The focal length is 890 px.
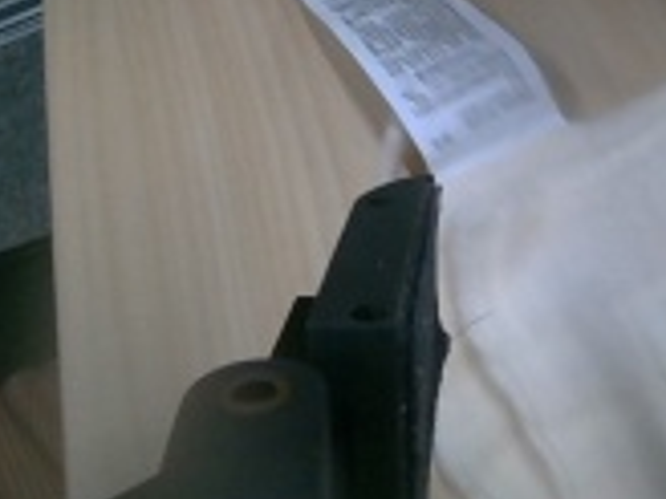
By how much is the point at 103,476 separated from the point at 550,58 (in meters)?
0.119

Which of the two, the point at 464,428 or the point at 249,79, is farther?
the point at 249,79

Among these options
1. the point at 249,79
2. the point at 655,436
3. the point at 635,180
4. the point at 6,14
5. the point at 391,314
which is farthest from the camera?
the point at 6,14

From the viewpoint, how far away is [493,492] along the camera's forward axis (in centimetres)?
14.5

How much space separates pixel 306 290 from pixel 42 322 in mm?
227

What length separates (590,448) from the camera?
142 mm

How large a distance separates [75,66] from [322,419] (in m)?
0.179

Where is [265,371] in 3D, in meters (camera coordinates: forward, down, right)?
(0.077, 0.010, -0.005)

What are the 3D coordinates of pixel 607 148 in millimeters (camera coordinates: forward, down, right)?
(167, -20, 54)

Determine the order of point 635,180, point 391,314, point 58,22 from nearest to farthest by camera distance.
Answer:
point 391,314
point 635,180
point 58,22

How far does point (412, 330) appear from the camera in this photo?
0.078 meters

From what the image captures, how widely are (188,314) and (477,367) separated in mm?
59

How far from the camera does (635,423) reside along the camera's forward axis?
0.465ft

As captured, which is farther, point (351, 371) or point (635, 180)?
point (635, 180)

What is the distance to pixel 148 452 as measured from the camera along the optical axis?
0.169m

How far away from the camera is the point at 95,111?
0.217m

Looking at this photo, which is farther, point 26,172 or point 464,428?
point 26,172

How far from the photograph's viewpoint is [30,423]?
291 millimetres

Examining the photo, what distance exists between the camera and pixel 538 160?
0.171 m

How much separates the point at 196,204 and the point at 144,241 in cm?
1.3

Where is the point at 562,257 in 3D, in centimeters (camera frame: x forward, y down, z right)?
(16.0, 0.2, 4.3)

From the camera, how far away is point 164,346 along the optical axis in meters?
0.179

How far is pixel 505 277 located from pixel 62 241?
9.6 centimetres
